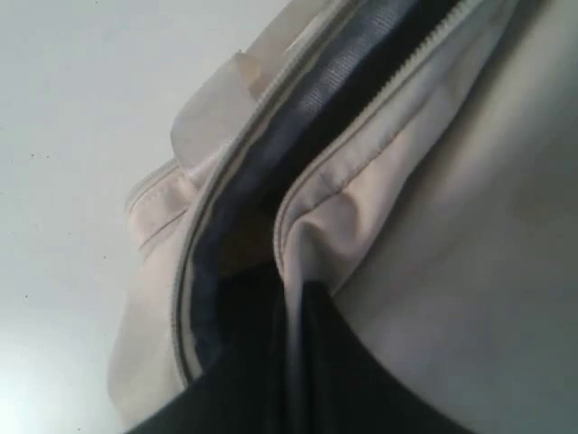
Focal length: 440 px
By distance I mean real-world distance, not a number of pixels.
Prompt: For the log: distance between the spot at (243, 21) and the spot at (363, 372)?
Response: Measured point to point, the spot at (243, 21) and the spot at (363, 372) are 0.317 meters apart.

Prompt: how far away is the spot at (38, 258) from the camera in this shot
Response: The estimated depth of the spot at (38, 258) from the camera is 0.397 meters.

Prompt: Which is at less depth: the spot at (363, 372) or the spot at (243, 21)?
Response: Between the spot at (363, 372) and the spot at (243, 21), the one that comes first in depth is the spot at (363, 372).

Prompt: what is distance of the spot at (96, 393) to the camera
Response: In camera coordinates, the spot at (96, 393) has a depth of 0.369 meters.

Prompt: What is the direct line distance between the spot at (49, 265) and the spot at (153, 98)?
Response: The actual distance between the spot at (49, 265) and the spot at (153, 98) is close to 0.174 meters.

Prompt: The spot at (96, 393) and the spot at (69, 148): distance?
Response: Going straight from the spot at (96, 393) to the spot at (69, 148) covers 0.208 meters.

